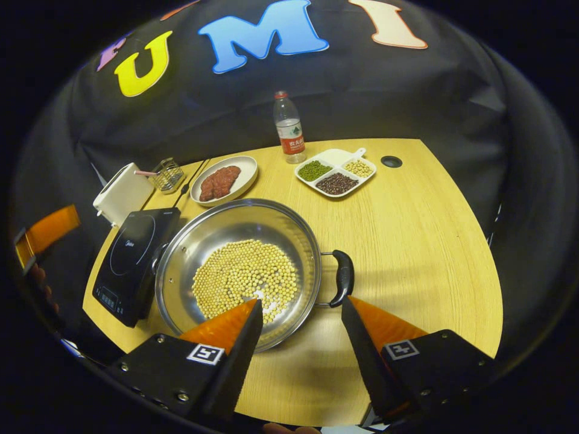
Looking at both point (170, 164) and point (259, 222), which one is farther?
point (170, 164)

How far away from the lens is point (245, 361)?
78 millimetres

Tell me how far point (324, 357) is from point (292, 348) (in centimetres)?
4.6

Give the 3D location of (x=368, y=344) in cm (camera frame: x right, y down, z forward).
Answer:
(4.2, 7.8, 7.7)

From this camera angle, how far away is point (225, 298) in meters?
0.290

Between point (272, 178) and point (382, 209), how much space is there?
11.28 inches

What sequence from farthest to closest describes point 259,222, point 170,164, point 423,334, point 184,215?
point 170,164, point 184,215, point 259,222, point 423,334

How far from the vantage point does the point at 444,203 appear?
30.5 centimetres

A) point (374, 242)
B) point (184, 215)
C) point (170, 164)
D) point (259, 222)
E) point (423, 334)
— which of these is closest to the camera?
point (423, 334)

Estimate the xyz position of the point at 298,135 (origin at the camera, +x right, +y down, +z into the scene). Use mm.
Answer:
(20, -229, 445)

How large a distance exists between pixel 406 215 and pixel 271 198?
0.953ft

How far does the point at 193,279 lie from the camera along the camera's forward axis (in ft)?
1.033

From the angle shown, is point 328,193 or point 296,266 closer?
point 296,266

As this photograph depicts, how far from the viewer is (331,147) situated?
1.744 ft

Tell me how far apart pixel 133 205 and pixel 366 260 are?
2.367ft

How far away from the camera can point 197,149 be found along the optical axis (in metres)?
0.649

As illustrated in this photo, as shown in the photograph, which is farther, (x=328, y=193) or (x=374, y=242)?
(x=328, y=193)

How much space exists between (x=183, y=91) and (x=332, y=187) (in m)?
0.590

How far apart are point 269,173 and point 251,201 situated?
206 millimetres

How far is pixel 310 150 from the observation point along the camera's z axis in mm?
543

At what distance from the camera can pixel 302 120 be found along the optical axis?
0.521 m

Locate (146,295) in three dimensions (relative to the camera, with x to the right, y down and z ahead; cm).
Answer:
(-30.7, 18.5, 29.7)

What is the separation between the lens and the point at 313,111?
48.9 cm
